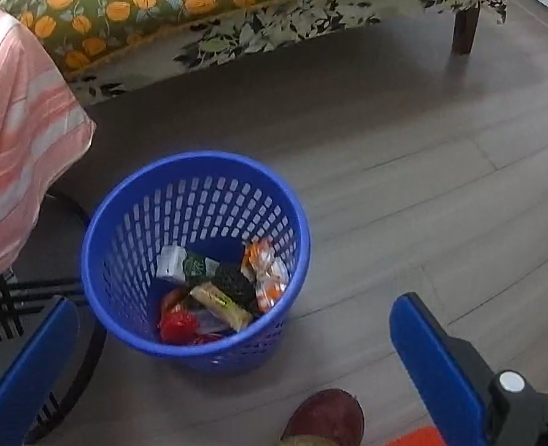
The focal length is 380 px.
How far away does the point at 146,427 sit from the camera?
20.00 inches

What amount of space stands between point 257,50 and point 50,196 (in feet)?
1.817

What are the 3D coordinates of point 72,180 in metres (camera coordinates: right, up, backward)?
(-0.461, 0.093, -0.775)

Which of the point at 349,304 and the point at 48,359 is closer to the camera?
the point at 48,359

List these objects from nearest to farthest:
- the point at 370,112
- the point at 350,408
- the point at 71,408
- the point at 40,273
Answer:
the point at 350,408
the point at 71,408
the point at 40,273
the point at 370,112

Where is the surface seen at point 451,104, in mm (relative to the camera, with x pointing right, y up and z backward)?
(460, 289, -853)

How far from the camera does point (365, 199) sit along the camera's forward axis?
0.713 meters

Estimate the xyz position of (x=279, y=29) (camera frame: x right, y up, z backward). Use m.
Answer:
(0.019, 0.397, -0.707)

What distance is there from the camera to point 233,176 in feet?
1.544

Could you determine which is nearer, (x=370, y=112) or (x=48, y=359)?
(x=48, y=359)

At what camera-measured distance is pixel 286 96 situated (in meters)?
0.888

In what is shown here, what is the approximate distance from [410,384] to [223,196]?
0.408 meters

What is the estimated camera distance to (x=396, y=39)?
1.022 metres

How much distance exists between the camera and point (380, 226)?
0.681 metres

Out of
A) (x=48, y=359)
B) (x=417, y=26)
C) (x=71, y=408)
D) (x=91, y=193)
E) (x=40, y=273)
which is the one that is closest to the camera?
(x=48, y=359)

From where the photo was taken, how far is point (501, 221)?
66.9 centimetres

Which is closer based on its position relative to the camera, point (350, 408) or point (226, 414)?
point (350, 408)

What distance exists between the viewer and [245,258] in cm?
56.1

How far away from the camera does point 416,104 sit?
85.7cm

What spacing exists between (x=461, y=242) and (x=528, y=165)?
0.317 m

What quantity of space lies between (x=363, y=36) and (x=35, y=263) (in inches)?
42.26

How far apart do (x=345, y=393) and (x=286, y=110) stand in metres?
0.628

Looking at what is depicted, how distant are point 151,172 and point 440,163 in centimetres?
60.0
